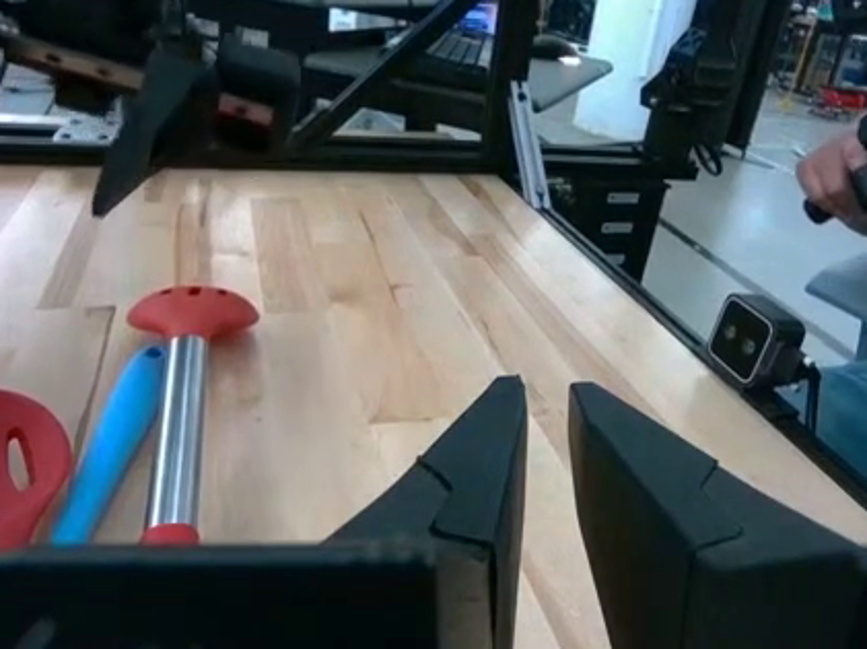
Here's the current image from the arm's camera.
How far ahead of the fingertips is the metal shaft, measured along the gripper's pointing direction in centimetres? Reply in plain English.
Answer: In the pointing direction, the distance still to close between the jaws and the metal shaft is 11.6 centimeters.
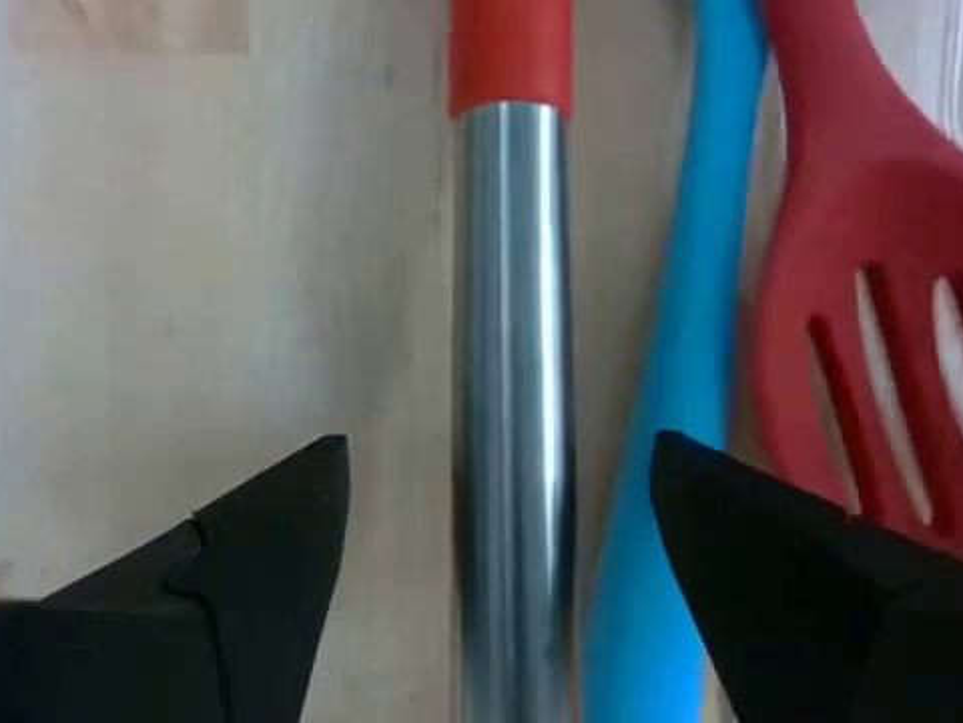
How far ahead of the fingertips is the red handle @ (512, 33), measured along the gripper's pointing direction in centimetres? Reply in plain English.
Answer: In the pointing direction, the distance still to close between the jaws and the red handle @ (512, 33) is 1.3 centimeters.
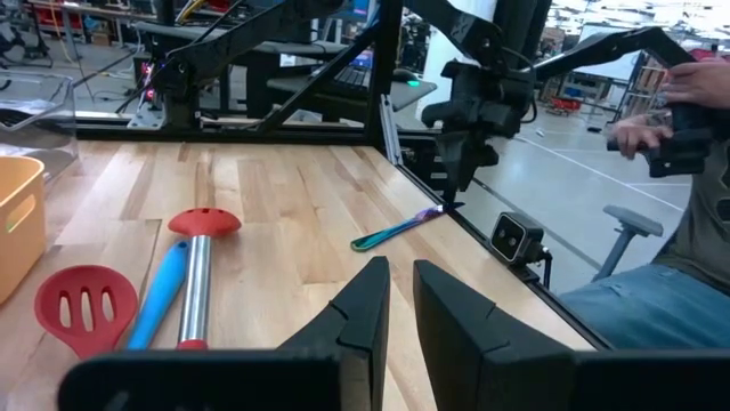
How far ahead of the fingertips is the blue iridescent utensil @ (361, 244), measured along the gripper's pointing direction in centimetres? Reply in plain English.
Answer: In the pointing direction, the distance still to close between the jaws and the blue iridescent utensil @ (361, 244) is 27.9 centimeters.
